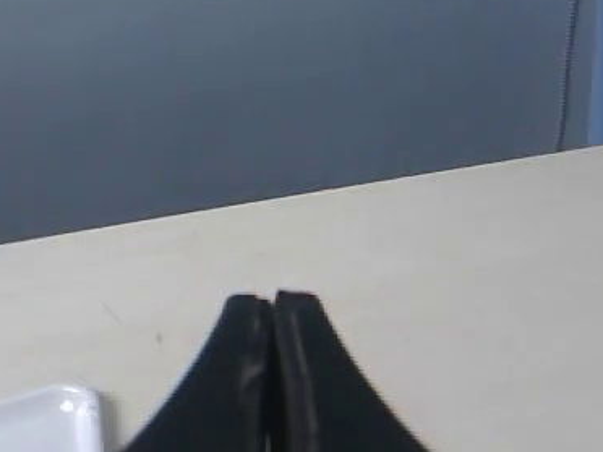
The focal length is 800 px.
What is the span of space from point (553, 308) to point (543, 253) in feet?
0.220

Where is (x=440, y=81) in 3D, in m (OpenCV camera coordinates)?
(0.179, -0.186, 1.023)

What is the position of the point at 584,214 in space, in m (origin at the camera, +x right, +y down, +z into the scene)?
(0.228, -0.010, 0.657)

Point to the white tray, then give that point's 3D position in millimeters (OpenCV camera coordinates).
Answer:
[21,430], at (-174, 126, 512)

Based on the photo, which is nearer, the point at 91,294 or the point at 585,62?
the point at 91,294

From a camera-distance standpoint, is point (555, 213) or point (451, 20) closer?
point (555, 213)

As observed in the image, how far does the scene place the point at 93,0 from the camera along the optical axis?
35.33 inches

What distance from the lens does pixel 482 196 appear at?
69.7cm

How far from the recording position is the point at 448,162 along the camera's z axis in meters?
1.091

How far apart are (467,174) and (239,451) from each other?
0.681 meters

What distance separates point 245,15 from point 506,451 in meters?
0.629

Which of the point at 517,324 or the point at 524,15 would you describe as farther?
the point at 524,15

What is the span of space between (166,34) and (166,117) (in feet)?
0.355

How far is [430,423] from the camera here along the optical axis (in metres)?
0.485

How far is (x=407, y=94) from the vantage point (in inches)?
40.37

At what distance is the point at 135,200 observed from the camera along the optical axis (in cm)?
104.5

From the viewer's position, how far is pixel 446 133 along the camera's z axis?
1066 mm

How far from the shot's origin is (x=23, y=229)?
1038mm
